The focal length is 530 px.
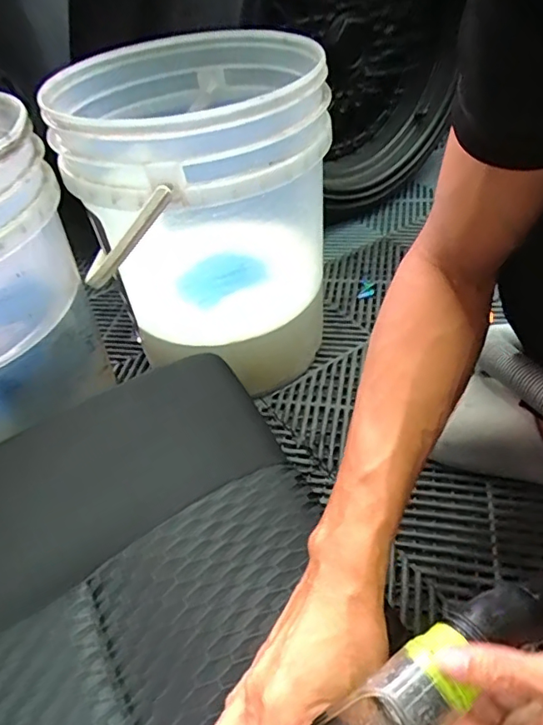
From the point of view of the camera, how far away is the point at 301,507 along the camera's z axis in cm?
47.0

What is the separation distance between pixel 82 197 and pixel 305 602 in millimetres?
429

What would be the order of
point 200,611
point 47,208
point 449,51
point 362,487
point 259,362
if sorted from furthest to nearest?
point 449,51, point 259,362, point 47,208, point 200,611, point 362,487

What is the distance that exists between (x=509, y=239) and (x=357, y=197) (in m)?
0.689

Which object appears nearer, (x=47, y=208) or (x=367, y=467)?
(x=367, y=467)

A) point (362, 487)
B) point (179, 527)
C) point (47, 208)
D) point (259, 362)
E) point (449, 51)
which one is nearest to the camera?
point (362, 487)

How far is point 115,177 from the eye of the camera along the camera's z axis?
49.7 centimetres

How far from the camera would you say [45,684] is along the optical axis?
0.396 m

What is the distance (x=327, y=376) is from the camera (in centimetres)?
75.2

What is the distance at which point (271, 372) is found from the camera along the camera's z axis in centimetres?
72.1

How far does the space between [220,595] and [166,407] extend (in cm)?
18.9

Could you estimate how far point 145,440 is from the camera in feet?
1.653

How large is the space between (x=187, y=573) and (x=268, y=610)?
7.2cm

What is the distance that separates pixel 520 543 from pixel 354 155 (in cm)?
76.1

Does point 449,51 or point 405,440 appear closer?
point 405,440

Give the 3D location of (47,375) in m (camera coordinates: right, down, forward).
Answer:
(-0.246, 0.014, 0.588)

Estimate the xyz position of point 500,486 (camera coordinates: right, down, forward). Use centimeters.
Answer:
(25.2, 13.7, 59.0)

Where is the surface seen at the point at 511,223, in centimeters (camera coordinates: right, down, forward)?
(15.5, -9.0, 34.6)

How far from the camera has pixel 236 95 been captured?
0.739m

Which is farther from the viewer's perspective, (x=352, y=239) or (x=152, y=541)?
(x=352, y=239)

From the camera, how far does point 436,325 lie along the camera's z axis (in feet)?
1.263

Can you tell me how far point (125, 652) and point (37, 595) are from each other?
0.090 metres

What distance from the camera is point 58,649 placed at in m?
0.412
